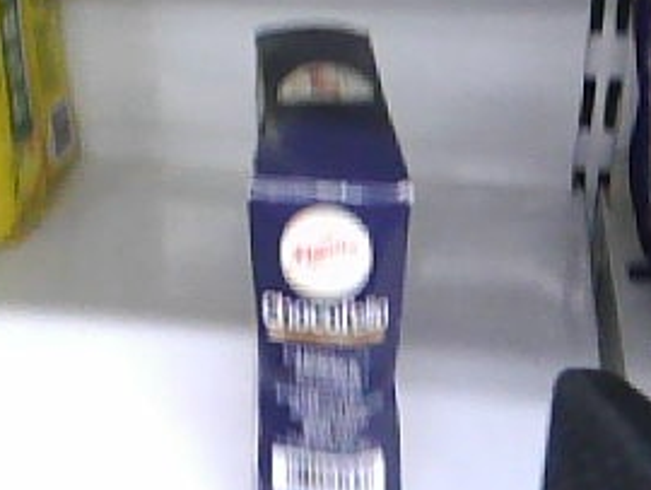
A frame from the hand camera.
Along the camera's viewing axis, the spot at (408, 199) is 30.2 cm out.
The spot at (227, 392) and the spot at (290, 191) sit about 15.1 cm from each other.
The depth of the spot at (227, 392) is 43.5 cm.
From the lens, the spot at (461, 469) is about 39.4 cm away.
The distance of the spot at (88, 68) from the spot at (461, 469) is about 32.4 cm.
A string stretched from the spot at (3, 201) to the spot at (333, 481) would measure 25.7 cm.
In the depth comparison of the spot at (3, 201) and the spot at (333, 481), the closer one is the spot at (333, 481).
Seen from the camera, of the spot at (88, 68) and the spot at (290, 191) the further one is the spot at (88, 68).
